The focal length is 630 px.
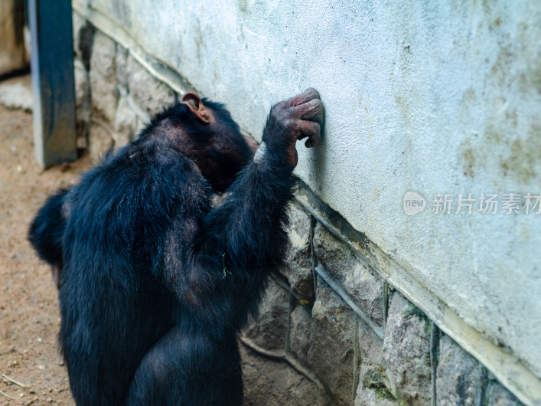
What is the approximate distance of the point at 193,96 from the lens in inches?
113

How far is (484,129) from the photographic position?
5.36ft

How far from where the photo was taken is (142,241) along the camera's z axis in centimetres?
251

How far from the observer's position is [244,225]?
7.73 ft

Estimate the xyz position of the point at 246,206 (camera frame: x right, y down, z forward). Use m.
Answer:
(-0.09, 0.01, 2.36)

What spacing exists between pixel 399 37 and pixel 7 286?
3.22 metres

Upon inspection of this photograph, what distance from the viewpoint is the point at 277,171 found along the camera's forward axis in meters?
2.29

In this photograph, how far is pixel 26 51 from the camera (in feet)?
24.4

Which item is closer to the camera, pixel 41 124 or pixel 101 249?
pixel 101 249

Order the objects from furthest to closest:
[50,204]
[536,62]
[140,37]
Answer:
[140,37], [50,204], [536,62]

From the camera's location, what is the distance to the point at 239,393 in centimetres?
271

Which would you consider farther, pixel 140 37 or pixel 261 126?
pixel 140 37

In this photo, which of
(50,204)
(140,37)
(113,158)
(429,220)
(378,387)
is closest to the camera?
(429,220)

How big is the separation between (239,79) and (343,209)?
107cm

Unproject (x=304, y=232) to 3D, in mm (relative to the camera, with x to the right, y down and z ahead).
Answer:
(157, 134, 2860)

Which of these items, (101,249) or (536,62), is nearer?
(536,62)

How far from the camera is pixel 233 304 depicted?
249cm

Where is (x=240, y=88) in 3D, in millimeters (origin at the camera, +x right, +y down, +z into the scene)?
(-151, -579, 3175)

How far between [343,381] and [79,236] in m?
1.30

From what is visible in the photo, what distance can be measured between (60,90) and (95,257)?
3.24 metres

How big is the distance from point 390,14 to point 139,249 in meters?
1.32

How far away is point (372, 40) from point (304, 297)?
53.5 inches

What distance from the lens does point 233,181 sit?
9.22ft
